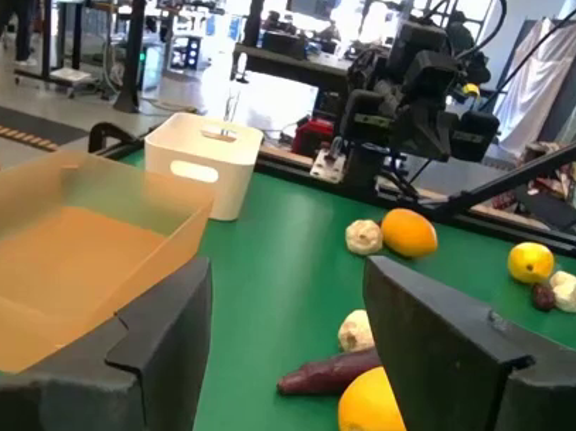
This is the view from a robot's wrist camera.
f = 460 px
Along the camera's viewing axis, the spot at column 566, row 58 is 4.82 m out.
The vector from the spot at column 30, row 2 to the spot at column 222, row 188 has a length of 4.67 m.
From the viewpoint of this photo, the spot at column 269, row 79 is 1.43 m away.
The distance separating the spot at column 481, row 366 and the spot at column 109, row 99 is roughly 5.03 m.
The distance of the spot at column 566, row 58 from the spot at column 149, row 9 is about 4.17 m.
